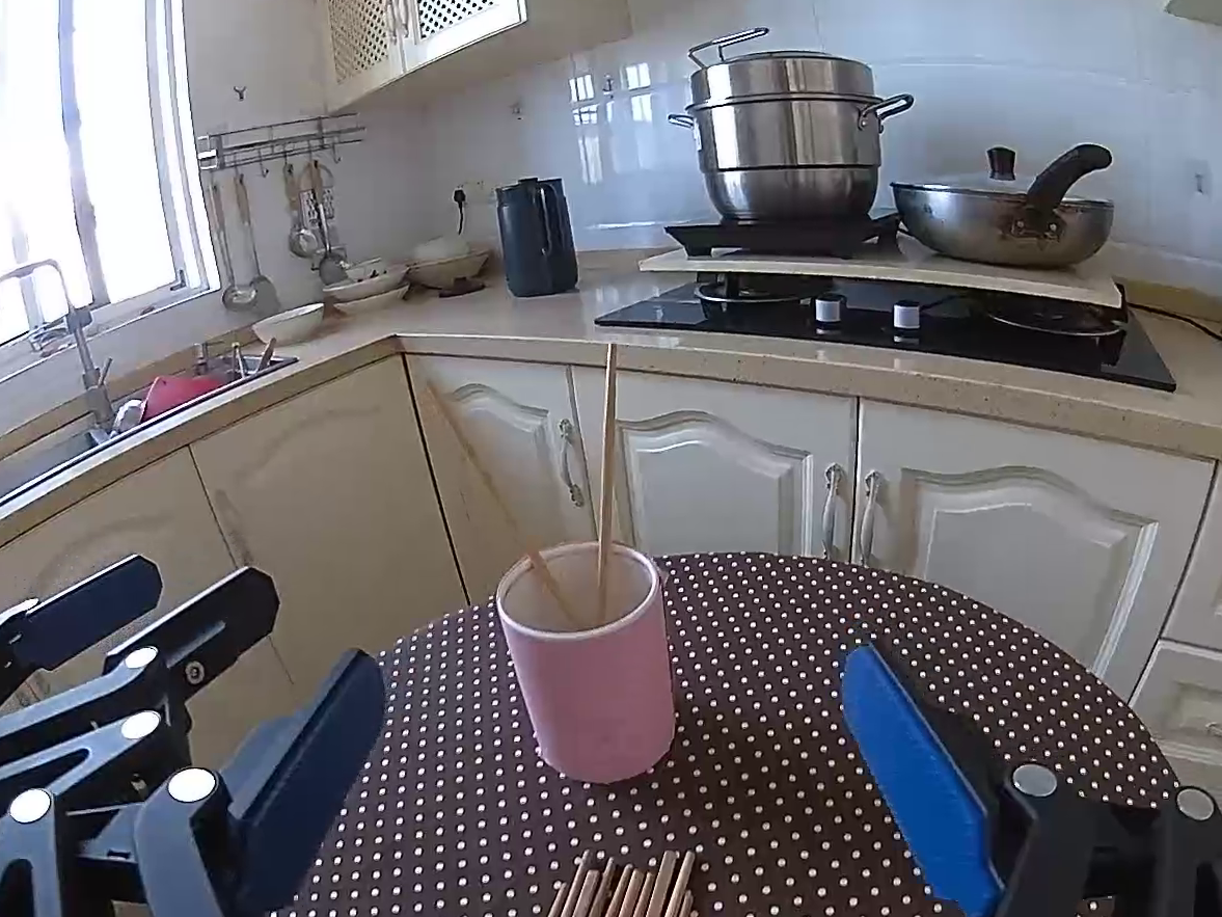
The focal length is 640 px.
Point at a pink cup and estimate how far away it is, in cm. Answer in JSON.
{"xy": [595, 688], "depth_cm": 29.6}
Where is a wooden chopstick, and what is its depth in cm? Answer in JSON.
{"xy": [537, 561], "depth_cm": 34.0}
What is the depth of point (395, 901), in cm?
26.1
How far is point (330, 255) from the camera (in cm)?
149.4
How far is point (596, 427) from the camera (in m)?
0.91
